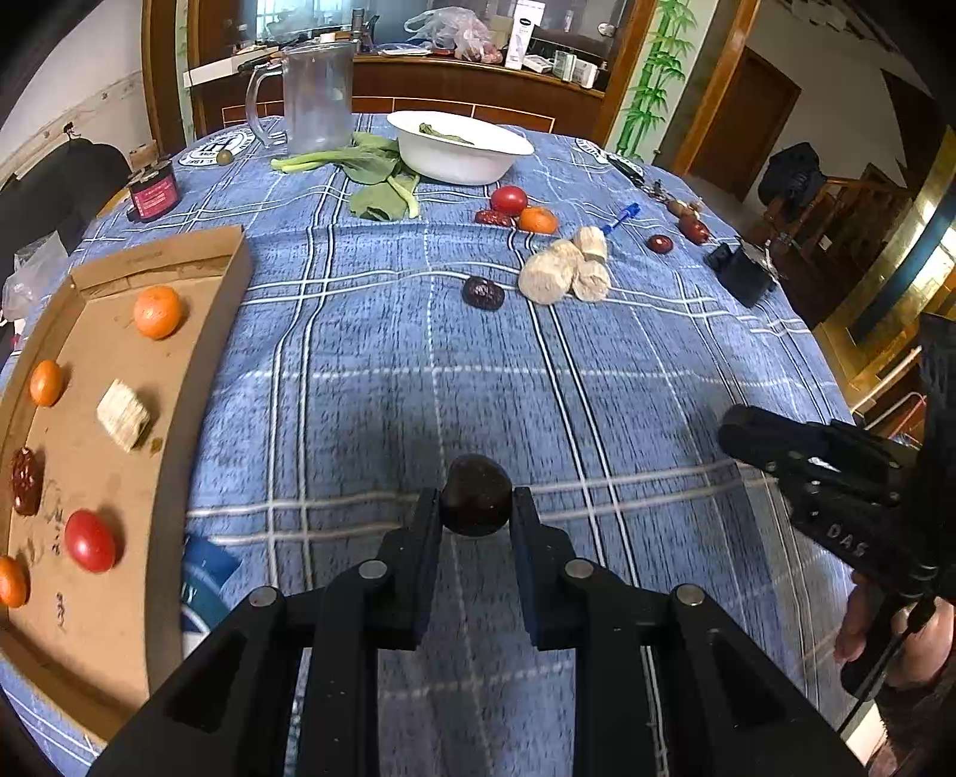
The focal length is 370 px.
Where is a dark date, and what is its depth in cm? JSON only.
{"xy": [477, 495], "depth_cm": 11.1}
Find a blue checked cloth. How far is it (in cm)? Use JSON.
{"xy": [371, 383], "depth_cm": 18.7}
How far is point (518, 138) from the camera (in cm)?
32.7
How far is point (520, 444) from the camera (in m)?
0.184
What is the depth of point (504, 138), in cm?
33.2
